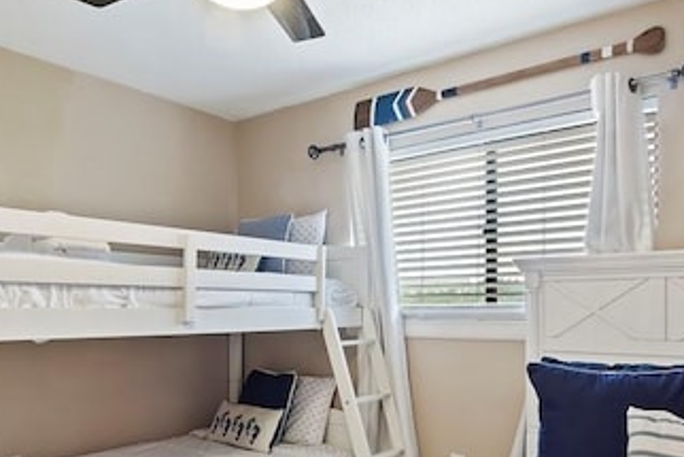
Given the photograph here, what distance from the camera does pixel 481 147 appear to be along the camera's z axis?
3095 millimetres

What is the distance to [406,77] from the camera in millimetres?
3316

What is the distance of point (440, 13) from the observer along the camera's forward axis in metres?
2.68

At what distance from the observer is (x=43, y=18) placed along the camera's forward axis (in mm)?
2658

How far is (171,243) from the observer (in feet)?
7.53

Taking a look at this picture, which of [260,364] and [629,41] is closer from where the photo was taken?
[629,41]

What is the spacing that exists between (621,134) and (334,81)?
151cm

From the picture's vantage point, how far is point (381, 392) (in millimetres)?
3092

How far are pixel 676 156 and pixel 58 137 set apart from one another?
2696mm

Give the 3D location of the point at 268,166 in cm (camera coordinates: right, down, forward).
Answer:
(-44, -36, 387)

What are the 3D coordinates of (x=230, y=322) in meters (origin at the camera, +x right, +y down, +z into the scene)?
(-0.45, 0.38, 2.52)

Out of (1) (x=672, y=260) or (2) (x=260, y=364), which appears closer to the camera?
(1) (x=672, y=260)

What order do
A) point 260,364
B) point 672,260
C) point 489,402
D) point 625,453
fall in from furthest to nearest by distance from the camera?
point 260,364, point 489,402, point 672,260, point 625,453

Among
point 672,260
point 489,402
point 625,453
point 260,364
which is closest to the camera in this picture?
point 625,453

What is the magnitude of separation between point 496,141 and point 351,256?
882mm

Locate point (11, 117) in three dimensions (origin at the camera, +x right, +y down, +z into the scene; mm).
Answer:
(-1498, -492, 2930)

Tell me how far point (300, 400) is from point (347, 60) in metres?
1.70

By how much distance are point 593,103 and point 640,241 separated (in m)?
0.58

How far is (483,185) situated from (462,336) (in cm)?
72

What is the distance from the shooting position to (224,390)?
3.74 metres

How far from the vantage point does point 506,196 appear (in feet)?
9.83

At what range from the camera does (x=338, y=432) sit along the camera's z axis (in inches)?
122

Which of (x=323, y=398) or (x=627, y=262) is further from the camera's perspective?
(x=323, y=398)
